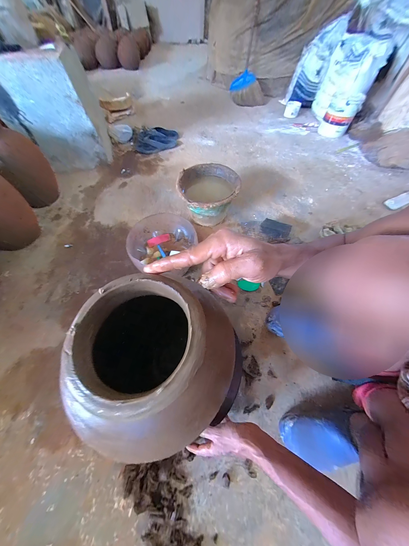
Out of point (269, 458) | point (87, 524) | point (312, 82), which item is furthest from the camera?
point (312, 82)

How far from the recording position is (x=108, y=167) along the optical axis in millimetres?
989

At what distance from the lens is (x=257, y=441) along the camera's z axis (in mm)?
335

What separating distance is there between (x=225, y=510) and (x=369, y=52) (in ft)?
6.230

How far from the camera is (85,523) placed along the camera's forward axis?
0.374 metres

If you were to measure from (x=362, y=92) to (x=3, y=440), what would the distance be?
203.8cm

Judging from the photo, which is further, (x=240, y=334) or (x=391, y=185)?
(x=391, y=185)

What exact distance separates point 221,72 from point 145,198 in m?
1.754

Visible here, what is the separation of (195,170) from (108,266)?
0.524m

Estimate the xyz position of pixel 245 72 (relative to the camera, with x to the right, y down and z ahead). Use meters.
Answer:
(0.317, -1.555, 1.351)

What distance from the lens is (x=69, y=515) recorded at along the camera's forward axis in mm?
380

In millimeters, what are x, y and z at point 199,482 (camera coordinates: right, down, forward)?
(-11, 490, 408)

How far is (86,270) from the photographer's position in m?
0.674

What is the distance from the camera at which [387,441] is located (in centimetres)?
20.5

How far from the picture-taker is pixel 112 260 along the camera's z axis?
2.290ft

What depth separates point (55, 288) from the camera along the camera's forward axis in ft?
2.065

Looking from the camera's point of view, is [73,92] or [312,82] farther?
[312,82]

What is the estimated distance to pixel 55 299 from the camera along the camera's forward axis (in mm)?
608

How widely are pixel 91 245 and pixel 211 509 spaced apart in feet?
2.895

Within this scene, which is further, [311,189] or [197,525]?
[311,189]

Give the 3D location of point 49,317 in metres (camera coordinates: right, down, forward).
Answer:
(-0.518, 0.148, 0.581)

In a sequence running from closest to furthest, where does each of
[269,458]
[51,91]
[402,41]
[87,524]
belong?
[269,458] < [87,524] < [51,91] < [402,41]

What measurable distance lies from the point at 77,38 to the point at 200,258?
2762 millimetres
